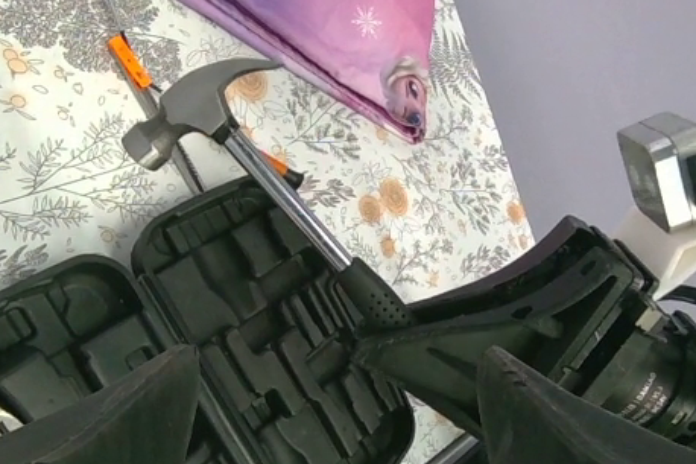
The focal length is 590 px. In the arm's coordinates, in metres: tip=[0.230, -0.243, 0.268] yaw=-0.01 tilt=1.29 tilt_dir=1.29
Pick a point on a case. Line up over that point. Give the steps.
Case: at (301, 435)
Going straight down, the gripper lands at: (32, 421)
Error right in the image ≈ 0.178 m
Error up in the image ≈ -0.001 m
Image right, in the arm's axes = (cos(yaw), sin(yaw)) = (cos(-0.01), sin(-0.01)) = (1.000, -0.010)
Image up, in the arm's axes = (-sin(yaw), cos(yaw)) = (0.010, 1.000)
Move = error right * image right + error up * image up = 0.178 * (1.000, -0.010) + (-0.001) * (0.010, 1.000) = (0.178, -0.003) m
Goal = tip + move = (0.230, -0.243) + (0.178, -0.003) = (0.408, -0.246) m
Length of the move = sqrt(0.178^2 + (-0.003)^2) = 0.178 m
Lined up before the move (within 0.02 m)? 0.178 >= 0.02, so no
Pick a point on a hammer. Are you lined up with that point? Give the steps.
Hammer: at (192, 105)
Going straight down, the gripper lands at: (32, 421)
Error right in the image ≈ -0.005 m, after correcting for the viewing angle (in raw pixels, the point is right of the landing spot)
Error up in the image ≈ 0.114 m
Image right, in the arm's axes = (cos(yaw), sin(yaw)) = (cos(-0.01), sin(-0.01)) = (1.000, -0.010)
Image up, in the arm's axes = (-sin(yaw), cos(yaw)) = (0.010, 1.000)
Move = error right * image right + error up * image up = -0.005 * (1.000, -0.010) + 0.114 * (0.010, 1.000) = (-0.004, 0.114) m
Goal = tip + move = (0.230, -0.243) + (-0.004, 0.114) = (0.226, -0.129) m
Length of the move = sqrt((-0.004)^2 + 0.114^2) = 0.114 m
Lined up (within 0.02 m)? 0.114 >= 0.02, so no
